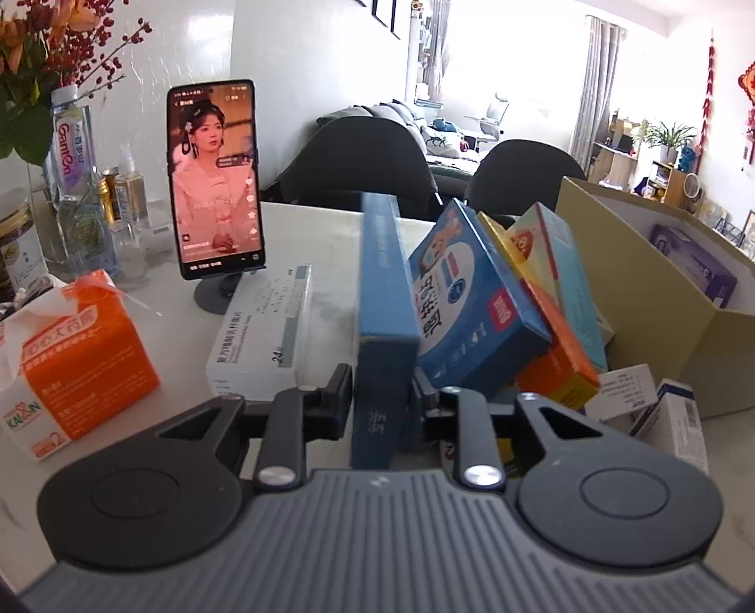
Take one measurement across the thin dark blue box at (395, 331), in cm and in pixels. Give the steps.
Actual span ~ 2.0 cm
Edges: (358, 330), (420, 333)
Apparent span = sqrt((420 - 358)**2 + (333 - 330)**2) = 62 px
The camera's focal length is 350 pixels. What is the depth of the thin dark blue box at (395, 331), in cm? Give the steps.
Depth = focal length * actual span / apparent span = 350 * 2.0 / 62 = 11.3 cm
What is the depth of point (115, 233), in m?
0.342
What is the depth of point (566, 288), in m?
0.200
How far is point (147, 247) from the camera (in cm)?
36.8
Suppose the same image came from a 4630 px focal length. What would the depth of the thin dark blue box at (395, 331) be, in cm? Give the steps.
Depth = focal length * actual span / apparent span = 4630 * 2.0 / 62 = 149.4 cm
